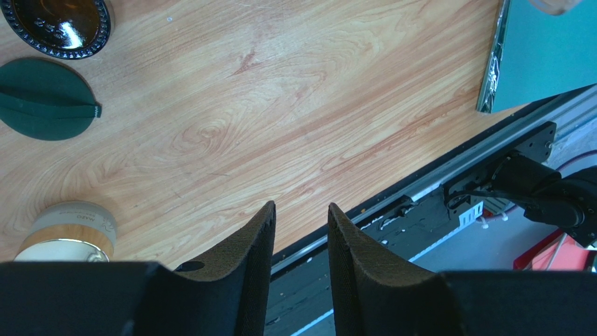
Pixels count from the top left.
If this photo were rotated 180 degrees, would the green disc near <46, 98> end up left of centre? -> No.
On a centred gripper, which side is a bumper pad against the dark jar near <59, 24> least needed, left or right? -> Right.
